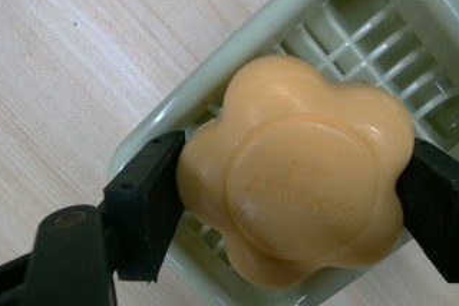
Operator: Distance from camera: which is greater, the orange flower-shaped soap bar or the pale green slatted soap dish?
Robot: The pale green slatted soap dish
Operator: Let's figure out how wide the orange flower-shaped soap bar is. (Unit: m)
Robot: Approx. 0.059 m
